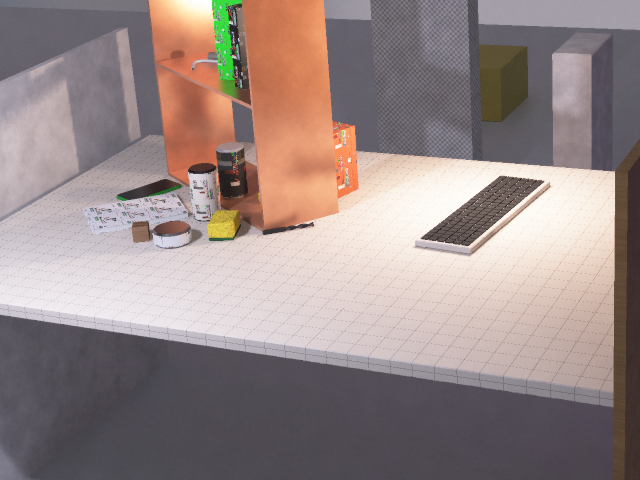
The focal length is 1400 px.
the surface at (213,250) camera range: 3.03 meters
depth to the block at (140,231): 3.10 meters
distance camera to the can at (172,235): 3.05 meters
the sponge at (224,225) z-depth: 3.07 meters
